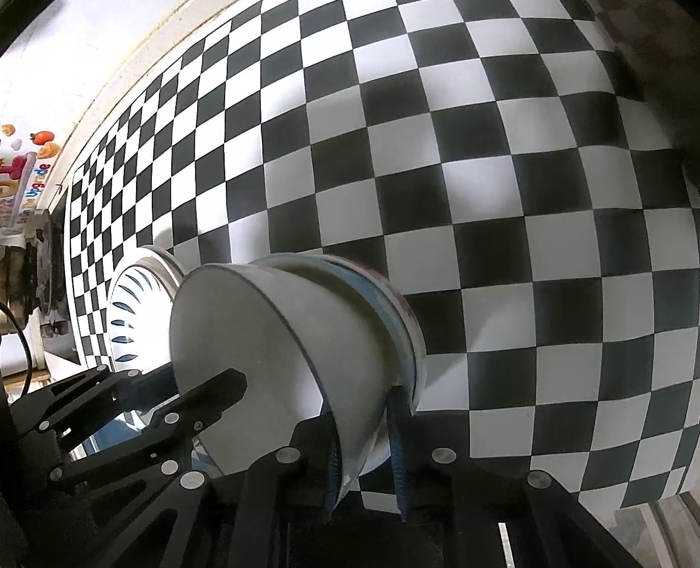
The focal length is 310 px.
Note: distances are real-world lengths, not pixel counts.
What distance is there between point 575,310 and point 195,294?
7.75 inches

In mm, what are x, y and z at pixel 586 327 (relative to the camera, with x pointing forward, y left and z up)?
(138, -131, -20)

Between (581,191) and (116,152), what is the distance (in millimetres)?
510

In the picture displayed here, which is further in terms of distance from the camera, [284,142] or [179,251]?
[179,251]

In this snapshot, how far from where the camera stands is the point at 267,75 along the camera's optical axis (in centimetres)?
21.2

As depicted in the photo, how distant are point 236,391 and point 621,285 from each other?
8.51 inches

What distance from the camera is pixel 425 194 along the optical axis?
0.565 feet

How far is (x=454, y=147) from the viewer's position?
16.2cm

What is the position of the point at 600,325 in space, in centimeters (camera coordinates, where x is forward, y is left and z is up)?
(13.4, -13.9, -1.9)

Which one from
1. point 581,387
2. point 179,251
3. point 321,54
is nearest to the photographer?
point 581,387

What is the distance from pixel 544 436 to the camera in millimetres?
149

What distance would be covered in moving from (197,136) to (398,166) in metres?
0.197

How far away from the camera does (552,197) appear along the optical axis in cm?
14.2

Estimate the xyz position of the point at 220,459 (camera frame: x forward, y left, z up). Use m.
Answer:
(0.150, 0.076, -0.099)

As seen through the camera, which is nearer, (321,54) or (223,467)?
(223,467)

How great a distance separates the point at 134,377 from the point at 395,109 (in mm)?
219

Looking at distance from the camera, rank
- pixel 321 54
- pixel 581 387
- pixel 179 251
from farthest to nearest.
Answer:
pixel 179 251 > pixel 321 54 > pixel 581 387

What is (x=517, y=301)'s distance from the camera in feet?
0.507

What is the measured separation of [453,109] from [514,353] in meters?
0.147

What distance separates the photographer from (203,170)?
9.66 inches

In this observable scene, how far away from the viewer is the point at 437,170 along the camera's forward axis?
168mm

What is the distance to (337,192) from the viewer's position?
195 millimetres
